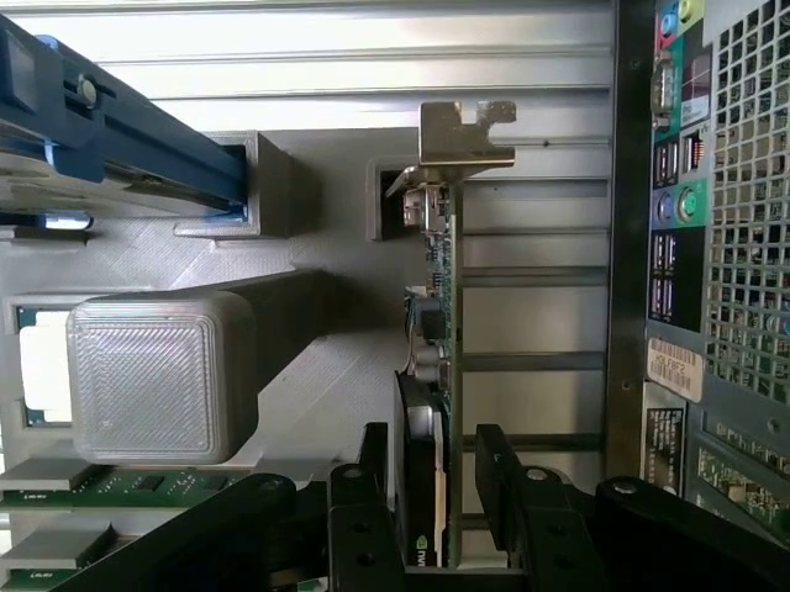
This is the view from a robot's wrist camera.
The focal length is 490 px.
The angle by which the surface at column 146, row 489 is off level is 77°.
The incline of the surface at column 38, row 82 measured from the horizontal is 86°.
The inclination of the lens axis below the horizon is 88°.
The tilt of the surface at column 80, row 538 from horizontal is 84°.
